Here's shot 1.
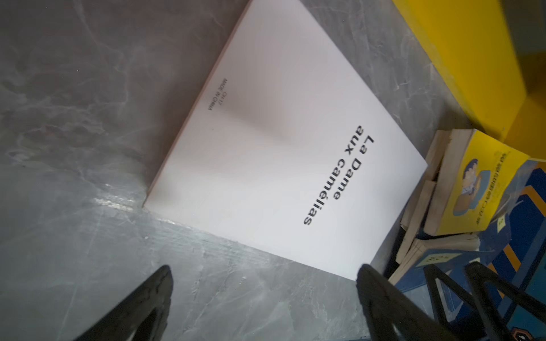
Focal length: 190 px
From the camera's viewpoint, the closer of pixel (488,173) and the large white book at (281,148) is the large white book at (281,148).
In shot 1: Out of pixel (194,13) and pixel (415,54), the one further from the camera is pixel (415,54).
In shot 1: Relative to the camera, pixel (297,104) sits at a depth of 0.156 m.
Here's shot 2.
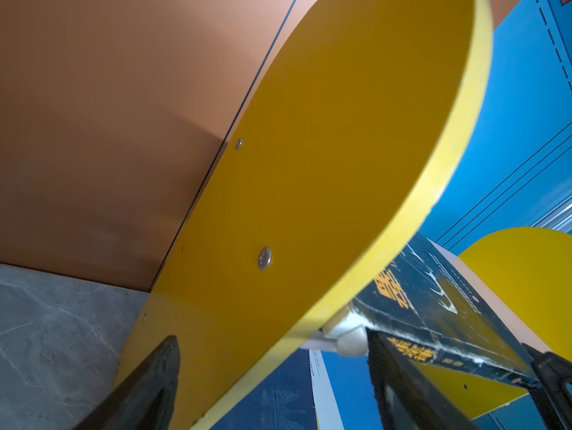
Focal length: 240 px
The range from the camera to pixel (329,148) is 0.102 m.
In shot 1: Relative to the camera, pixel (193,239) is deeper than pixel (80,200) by 0.042 m.
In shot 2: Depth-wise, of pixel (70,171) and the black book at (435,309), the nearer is the black book at (435,309).
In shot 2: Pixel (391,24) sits 0.096 m from the camera.
